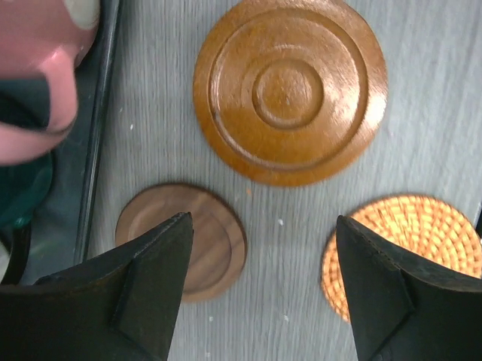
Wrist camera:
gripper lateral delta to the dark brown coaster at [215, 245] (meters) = 0.03 to the left
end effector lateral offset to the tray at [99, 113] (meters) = 0.09 to the left
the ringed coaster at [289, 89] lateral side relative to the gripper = right
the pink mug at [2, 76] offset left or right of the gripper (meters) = 0.12 to the left
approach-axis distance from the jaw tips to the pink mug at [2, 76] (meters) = 0.05
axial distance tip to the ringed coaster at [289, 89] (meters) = 0.08
